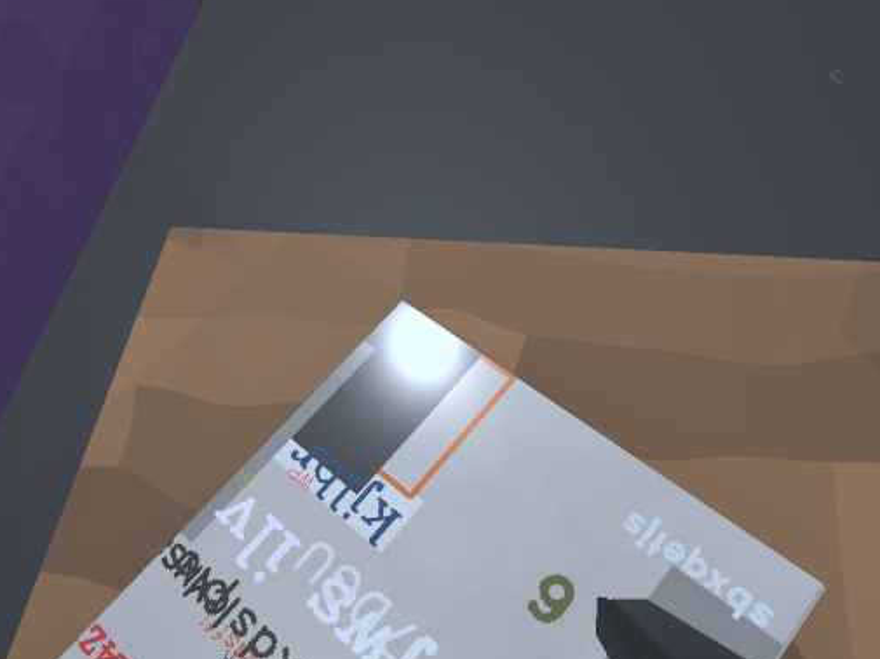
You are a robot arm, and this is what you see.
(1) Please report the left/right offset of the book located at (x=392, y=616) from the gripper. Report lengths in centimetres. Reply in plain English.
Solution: In the left-right direction, the book located at (x=392, y=616) is displaced from the claw by 1.8 cm to the right.
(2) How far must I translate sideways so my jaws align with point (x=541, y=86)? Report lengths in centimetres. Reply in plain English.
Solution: The lateral shift required before the jaws line up with point (x=541, y=86) is 7.8 cm to the right.
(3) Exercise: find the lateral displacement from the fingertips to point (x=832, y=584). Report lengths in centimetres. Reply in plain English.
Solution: The left/right gap between the gripper fingers and point (x=832, y=584) measures 13.4 cm to the right.
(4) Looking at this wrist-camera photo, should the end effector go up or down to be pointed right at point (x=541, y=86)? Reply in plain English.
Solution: Seen from the hand camera, aiming at point (x=541, y=86) calls for a shift up.
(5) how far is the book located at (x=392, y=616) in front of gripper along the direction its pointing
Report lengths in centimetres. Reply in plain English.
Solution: The gripper's remaining advance to be level with the book located at (x=392, y=616) is 4.6 cm.
